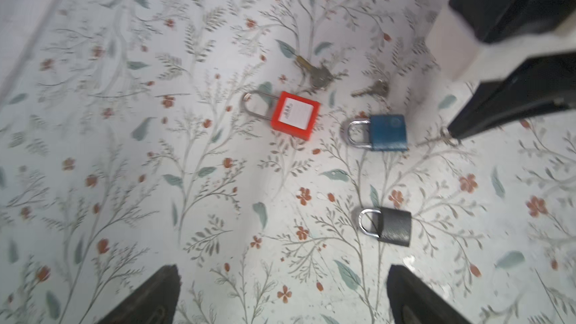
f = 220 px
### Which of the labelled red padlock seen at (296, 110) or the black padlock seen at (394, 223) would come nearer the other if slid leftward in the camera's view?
The black padlock.

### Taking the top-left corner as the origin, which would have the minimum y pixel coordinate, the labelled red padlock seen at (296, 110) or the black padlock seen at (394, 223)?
The labelled red padlock.

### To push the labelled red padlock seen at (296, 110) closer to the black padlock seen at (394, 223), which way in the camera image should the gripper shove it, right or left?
Right.

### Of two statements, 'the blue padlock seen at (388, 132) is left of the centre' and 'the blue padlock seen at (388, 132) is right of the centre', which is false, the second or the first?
The first.

